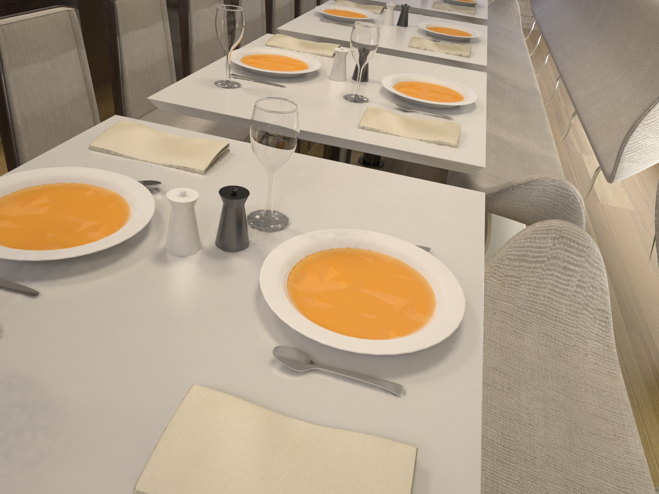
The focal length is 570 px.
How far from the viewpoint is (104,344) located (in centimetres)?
75

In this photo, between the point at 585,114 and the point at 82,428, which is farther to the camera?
the point at 585,114

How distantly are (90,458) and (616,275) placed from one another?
96.6 inches

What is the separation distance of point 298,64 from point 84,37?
1.66m

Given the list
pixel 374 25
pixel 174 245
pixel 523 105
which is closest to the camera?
pixel 174 245

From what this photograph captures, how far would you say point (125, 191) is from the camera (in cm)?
106

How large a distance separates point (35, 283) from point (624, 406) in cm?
117

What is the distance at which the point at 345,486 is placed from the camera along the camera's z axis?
593mm

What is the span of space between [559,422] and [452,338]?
451 mm

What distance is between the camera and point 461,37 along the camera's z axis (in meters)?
2.75

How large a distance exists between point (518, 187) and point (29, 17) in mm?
1493

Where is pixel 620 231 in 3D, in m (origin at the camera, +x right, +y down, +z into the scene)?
(1.48, 0.04, 2.90)

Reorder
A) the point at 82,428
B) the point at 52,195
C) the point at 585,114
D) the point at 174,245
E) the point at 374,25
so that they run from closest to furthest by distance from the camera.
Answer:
the point at 82,428
the point at 174,245
the point at 52,195
the point at 374,25
the point at 585,114

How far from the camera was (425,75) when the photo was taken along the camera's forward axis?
6.62 feet

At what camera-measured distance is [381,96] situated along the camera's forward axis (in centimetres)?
185

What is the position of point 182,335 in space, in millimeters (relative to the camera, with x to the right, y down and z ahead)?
(-203, 155, 787)

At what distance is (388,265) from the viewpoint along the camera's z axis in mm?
962

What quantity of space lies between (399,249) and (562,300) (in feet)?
1.91

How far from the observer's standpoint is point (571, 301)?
1359 mm

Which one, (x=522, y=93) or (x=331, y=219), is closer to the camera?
(x=331, y=219)

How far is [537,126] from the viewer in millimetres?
2814

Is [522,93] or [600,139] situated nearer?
[600,139]

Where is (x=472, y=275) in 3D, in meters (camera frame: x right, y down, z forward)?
(0.25, 0.09, 1.00)
